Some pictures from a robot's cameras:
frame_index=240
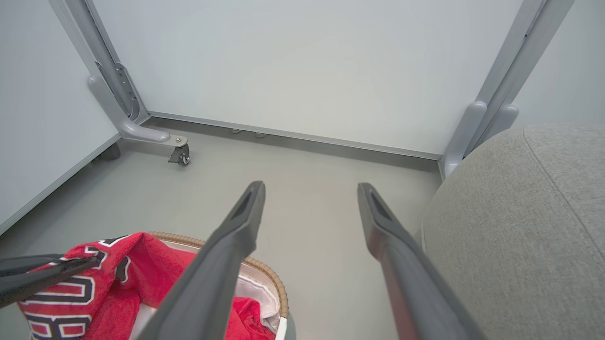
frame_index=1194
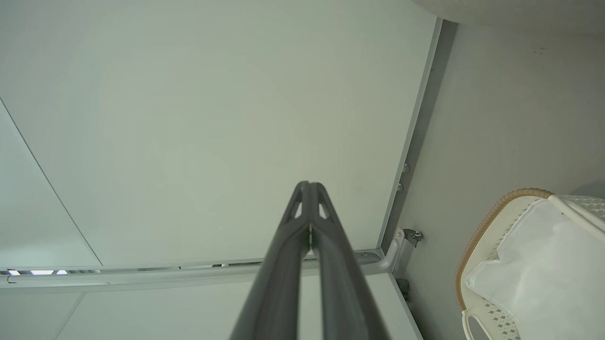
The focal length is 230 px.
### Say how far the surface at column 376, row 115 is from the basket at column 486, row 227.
42.0 cm

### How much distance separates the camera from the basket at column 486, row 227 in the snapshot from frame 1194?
39.2 cm

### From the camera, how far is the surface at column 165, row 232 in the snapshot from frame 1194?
84.9 cm

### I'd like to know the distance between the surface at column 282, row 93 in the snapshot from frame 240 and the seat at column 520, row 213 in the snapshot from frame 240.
52.5 cm

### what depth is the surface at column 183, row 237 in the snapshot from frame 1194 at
86.6 cm

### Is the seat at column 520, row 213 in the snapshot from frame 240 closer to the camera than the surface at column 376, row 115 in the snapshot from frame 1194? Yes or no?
Yes

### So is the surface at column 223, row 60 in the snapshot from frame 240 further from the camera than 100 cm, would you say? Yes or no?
No

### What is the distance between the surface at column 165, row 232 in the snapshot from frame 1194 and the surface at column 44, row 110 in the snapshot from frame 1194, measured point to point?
50.7 cm

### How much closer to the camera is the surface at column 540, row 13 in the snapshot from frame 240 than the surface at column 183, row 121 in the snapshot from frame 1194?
27.4 cm

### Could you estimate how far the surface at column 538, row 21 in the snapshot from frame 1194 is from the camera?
22.7 cm

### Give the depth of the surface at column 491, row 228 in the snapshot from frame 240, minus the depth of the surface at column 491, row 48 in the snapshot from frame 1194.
-28.9 cm

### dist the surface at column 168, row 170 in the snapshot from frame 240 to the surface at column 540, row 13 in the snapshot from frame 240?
90.7 cm

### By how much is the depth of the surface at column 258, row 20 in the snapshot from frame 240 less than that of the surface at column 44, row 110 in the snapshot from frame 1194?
8.8 cm

